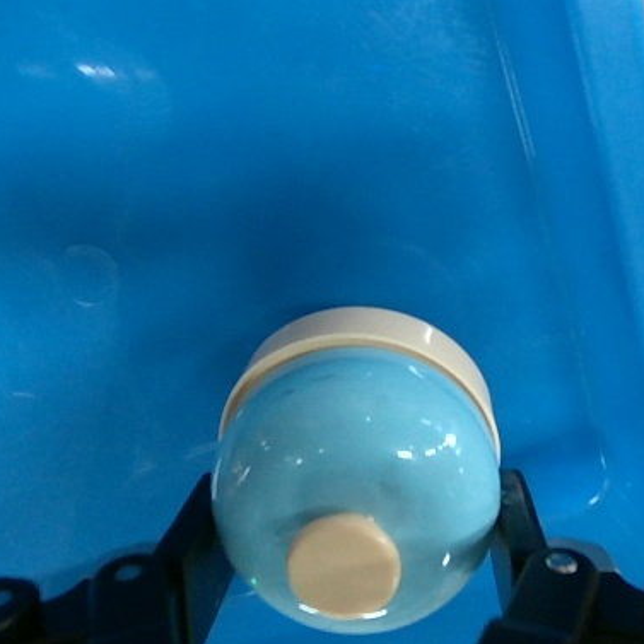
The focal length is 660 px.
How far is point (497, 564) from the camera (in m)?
0.131
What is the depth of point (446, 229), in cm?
16.3
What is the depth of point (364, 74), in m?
0.151
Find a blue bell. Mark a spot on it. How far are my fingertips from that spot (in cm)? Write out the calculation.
Where the fingertips would meet: pixel (361, 499), depth ≈ 16.4 cm
Blue bell: pixel (357, 489), depth ≈ 11.3 cm
Forward = object depth - fingertip depth = 11.3 - 16.4 = -5.1 cm
Right of the fingertips ≈ 0.3 cm
Down from the fingertips ≈ -2.0 cm
Straight-line distance = sqrt(forward^2 + right^2 + down^2) = sqrt((-5.1)^2 + 0.3^2 + (-2.0)^2) = 5.5 cm
